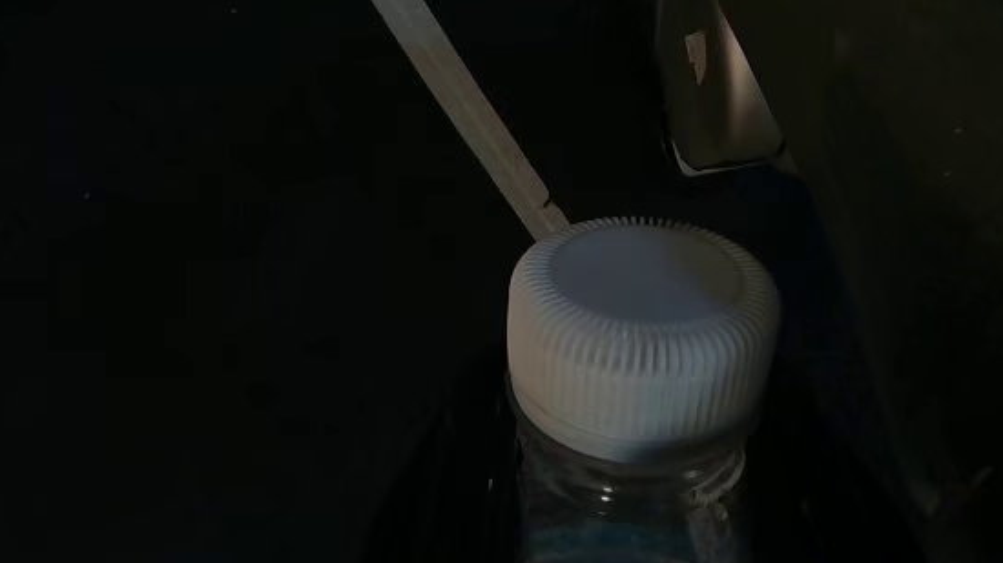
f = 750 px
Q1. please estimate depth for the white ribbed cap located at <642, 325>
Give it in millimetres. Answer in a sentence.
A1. From the viewpoint of this photo, the white ribbed cap located at <642, 325> is 70 millimetres away.

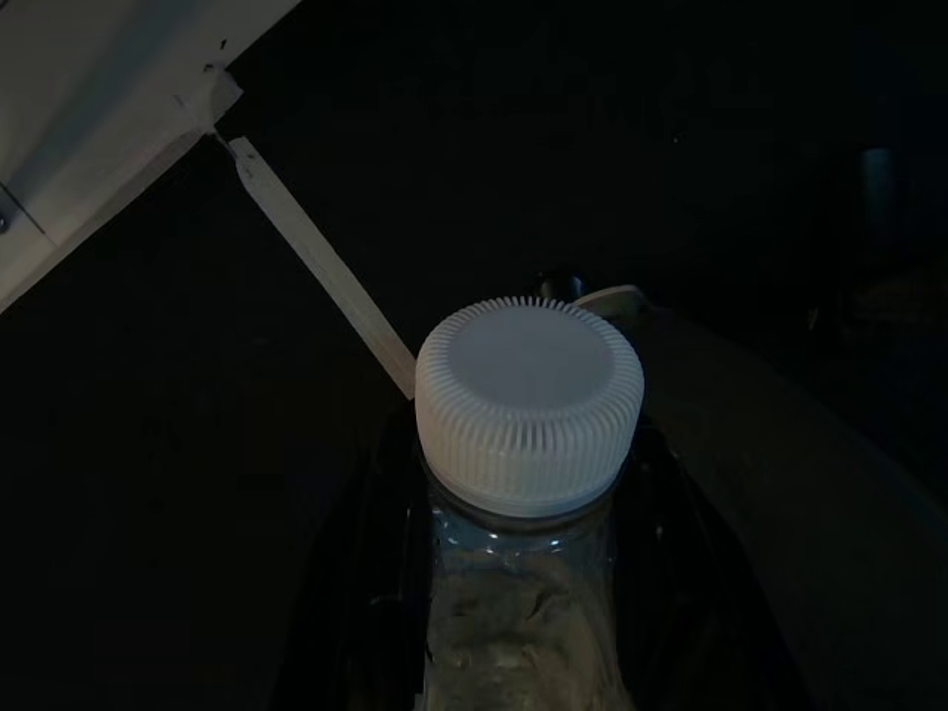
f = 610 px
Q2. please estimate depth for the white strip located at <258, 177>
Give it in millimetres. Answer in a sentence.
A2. From the viewpoint of this photo, the white strip located at <258, 177> is 578 millimetres away.

